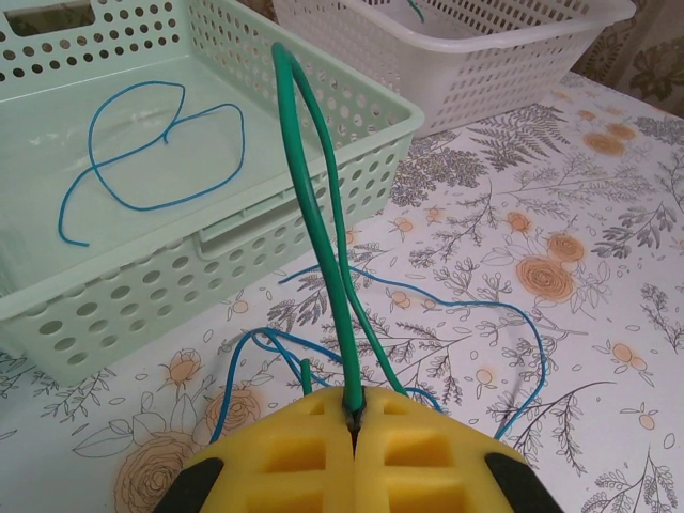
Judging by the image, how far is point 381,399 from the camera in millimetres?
83

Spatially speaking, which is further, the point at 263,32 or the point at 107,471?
the point at 263,32

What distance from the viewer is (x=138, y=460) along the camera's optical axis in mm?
193

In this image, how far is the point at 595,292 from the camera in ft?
0.934

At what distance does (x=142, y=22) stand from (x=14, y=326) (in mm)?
369

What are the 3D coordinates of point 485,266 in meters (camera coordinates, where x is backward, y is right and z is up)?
(-0.292, 0.098, -0.007)

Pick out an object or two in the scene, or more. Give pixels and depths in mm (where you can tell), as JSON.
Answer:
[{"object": "green cable", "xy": [304, 184]}, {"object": "mint basket", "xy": [214, 267], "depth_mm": 224}]

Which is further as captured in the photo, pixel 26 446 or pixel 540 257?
pixel 540 257

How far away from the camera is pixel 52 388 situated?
211mm

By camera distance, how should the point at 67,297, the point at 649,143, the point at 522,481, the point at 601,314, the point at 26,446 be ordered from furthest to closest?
the point at 649,143, the point at 601,314, the point at 26,446, the point at 67,297, the point at 522,481

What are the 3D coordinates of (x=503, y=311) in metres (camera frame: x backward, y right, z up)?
(-0.268, 0.102, -0.035)

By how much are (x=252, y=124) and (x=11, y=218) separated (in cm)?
19.8

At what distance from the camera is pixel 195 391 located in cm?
21.6

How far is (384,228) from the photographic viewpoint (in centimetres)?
30.9

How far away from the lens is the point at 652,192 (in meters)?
0.368

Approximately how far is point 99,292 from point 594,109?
513mm

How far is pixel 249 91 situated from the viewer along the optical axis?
40.0 centimetres

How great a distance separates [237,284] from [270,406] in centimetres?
7.6
